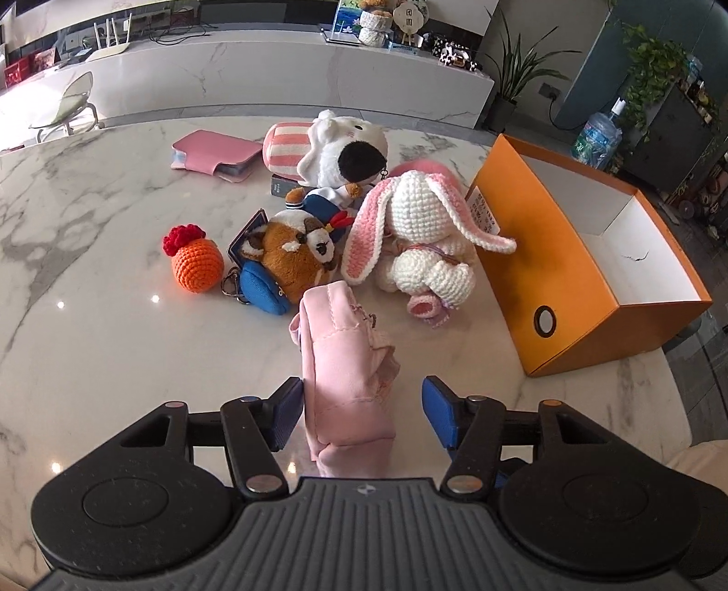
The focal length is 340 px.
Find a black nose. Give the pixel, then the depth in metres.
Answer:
[346,153], 0.255 metres

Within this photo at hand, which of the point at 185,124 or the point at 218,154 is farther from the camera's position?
the point at 185,124

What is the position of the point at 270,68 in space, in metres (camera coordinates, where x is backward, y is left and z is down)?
(-1.115, 0.372, -0.913)

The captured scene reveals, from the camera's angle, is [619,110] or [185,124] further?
[619,110]

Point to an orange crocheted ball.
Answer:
(197,263)

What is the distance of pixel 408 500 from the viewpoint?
57 mm

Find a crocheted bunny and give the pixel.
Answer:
(424, 245)

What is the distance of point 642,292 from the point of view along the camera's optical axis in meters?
0.375

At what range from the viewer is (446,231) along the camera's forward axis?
233mm

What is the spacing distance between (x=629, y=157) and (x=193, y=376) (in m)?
2.681

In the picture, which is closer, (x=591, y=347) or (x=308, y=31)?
(x=591, y=347)

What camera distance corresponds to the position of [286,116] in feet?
4.004

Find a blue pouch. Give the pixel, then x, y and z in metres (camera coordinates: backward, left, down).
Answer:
[262,290], at (-0.218, 0.066, -0.004)

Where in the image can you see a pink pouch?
[348,368]

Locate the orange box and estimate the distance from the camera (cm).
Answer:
[584, 254], 20.8 cm

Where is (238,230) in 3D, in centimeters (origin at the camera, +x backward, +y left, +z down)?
(-29.4, 11.5, -6.0)

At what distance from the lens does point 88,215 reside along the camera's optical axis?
0.869ft

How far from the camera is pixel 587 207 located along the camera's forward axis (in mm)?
392

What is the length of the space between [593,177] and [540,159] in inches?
4.03

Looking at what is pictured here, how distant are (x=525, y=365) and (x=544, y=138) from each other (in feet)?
7.001

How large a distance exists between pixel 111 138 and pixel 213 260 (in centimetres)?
33.2

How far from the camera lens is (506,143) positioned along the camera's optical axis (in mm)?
286

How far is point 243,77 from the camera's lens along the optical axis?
111.6 cm
